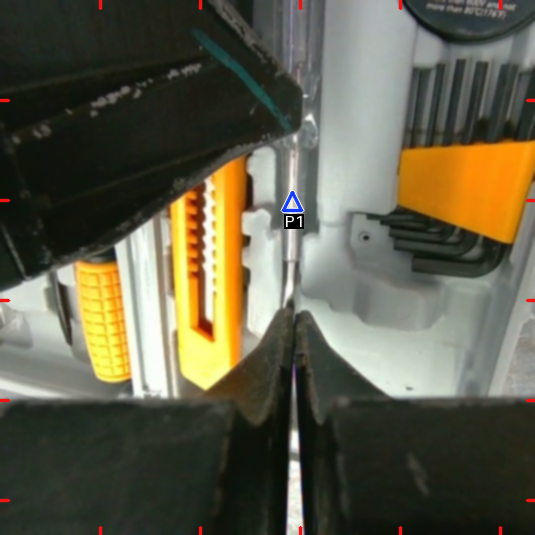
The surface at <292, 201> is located 4 cm from the end effector's fingertips.
